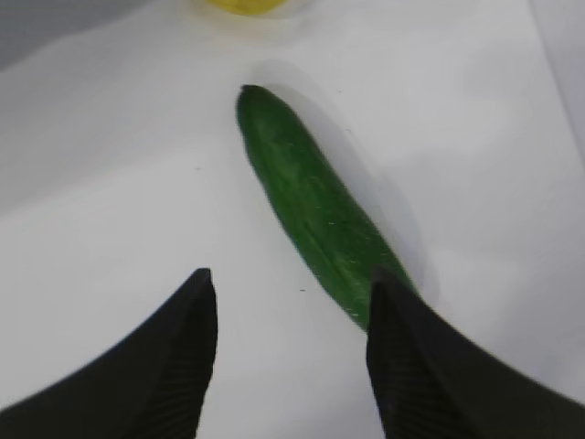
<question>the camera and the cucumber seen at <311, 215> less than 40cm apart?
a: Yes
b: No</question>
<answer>a</answer>
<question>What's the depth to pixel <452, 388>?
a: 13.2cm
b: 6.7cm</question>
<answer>b</answer>
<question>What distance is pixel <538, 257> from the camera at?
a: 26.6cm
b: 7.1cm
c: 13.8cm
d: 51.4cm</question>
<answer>a</answer>
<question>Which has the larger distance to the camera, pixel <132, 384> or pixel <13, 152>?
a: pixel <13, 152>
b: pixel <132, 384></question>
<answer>a</answer>
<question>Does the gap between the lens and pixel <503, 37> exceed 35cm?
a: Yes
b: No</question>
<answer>b</answer>
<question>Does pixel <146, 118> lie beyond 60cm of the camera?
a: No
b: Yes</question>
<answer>a</answer>
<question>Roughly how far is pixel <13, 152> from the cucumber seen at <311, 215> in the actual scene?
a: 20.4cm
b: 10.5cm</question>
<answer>a</answer>
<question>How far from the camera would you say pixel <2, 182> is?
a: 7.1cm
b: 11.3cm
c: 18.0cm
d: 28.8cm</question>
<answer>d</answer>
